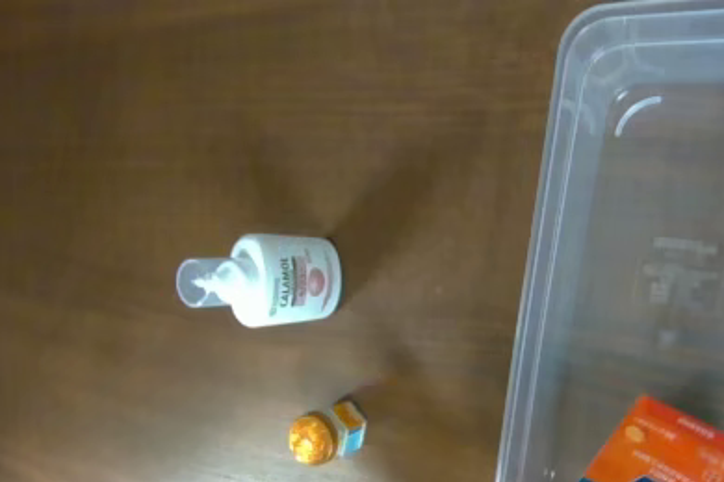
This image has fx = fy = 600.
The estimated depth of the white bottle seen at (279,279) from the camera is sixteen inches.
